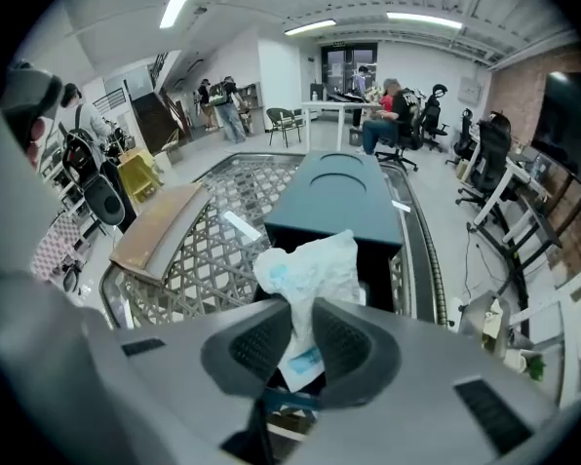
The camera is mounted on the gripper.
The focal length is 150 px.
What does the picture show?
A gripper holds a crumpled white and light-blue cloth or tissue by a dark teal box on a table, in a bright room with several people and office chairs in the background.
Could you estimate how far the box located at (340, 192) is from the camera? Give it in cm. Round it.
18
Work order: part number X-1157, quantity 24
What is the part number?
The part number is X-1157.
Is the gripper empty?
No, it is holding something crumpled and white.
Range to the point at (270, 135)? Give it in cm. Round it.
313
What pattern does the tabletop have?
A woven, lattice-like pattern.
Taking depth into account, what's the distance between the point at (201, 244) and the box located at (340, 192)? Give it in cm. Round it.
26
